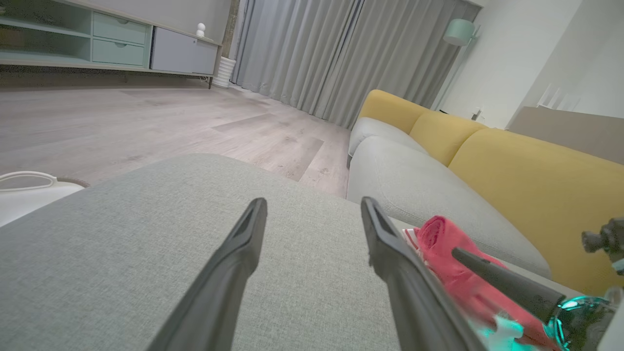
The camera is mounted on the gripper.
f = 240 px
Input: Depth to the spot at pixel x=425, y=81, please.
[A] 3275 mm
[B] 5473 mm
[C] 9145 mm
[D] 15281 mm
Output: A
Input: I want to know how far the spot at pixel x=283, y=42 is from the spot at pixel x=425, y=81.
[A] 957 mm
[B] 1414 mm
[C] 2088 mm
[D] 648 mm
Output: C
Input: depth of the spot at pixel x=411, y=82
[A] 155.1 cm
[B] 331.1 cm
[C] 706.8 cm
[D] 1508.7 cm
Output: B
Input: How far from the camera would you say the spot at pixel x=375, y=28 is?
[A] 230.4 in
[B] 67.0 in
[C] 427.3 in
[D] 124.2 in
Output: D
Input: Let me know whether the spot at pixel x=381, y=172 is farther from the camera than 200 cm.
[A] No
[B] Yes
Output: A
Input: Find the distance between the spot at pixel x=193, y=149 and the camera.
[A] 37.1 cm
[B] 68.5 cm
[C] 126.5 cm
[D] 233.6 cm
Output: C
